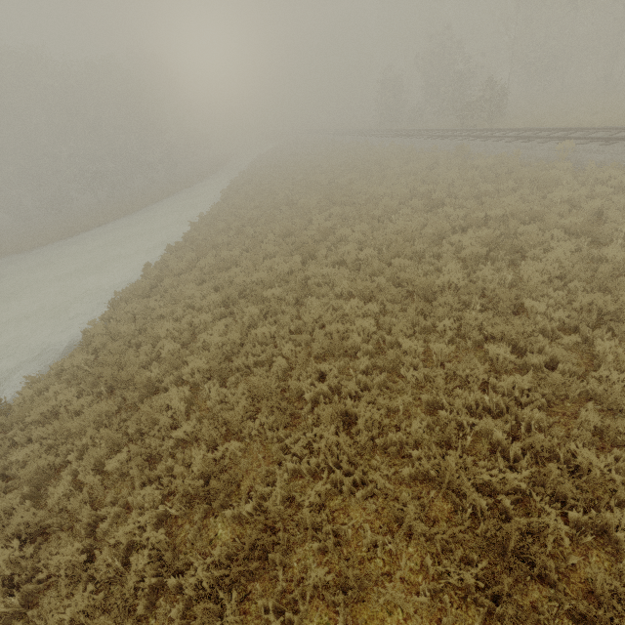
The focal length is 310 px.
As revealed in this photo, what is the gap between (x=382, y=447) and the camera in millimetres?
5336

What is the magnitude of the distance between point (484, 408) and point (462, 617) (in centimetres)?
298

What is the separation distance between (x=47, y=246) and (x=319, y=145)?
29.9 meters

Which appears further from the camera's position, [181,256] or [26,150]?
[26,150]

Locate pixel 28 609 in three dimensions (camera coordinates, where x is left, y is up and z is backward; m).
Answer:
(4.11, -4.31, -4.53)

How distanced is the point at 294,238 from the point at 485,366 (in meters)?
10.0

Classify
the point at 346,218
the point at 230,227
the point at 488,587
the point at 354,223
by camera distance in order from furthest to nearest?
1. the point at 230,227
2. the point at 346,218
3. the point at 354,223
4. the point at 488,587

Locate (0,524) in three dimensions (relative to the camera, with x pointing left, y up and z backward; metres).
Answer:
(5.35, -3.64, -5.36)

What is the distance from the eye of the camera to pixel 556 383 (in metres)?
5.12

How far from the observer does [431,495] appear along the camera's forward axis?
14.2ft

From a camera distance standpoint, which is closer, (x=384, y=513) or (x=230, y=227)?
(x=384, y=513)

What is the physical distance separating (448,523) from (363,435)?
1693 mm

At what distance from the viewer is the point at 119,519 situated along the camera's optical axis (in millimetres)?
5422

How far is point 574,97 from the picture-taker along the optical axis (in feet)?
79.8

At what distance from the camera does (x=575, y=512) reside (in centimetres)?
378

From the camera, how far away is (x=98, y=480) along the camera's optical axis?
18.4 feet

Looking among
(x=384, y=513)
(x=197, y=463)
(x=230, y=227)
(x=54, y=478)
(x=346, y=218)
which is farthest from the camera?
(x=230, y=227)

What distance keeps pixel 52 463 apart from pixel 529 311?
417 inches

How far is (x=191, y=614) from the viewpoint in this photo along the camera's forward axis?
3.78 meters

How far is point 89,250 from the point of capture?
23938mm

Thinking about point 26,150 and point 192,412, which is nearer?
point 192,412
